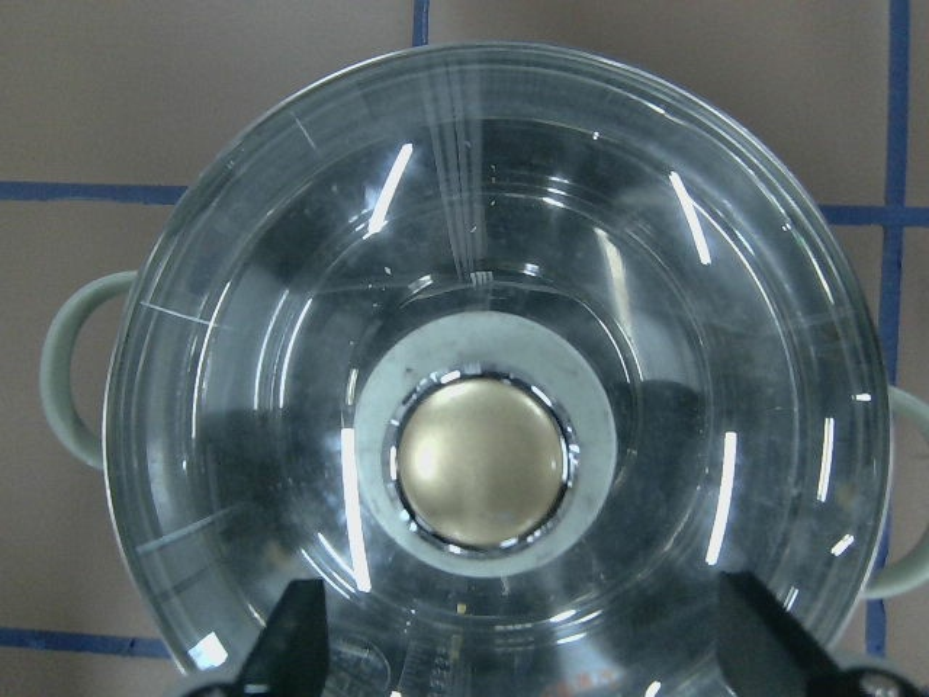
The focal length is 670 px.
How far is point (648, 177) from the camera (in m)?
0.222
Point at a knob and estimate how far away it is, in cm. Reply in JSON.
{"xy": [482, 462], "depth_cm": 14.2}
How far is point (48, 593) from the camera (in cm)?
35.4
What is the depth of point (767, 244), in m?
0.211
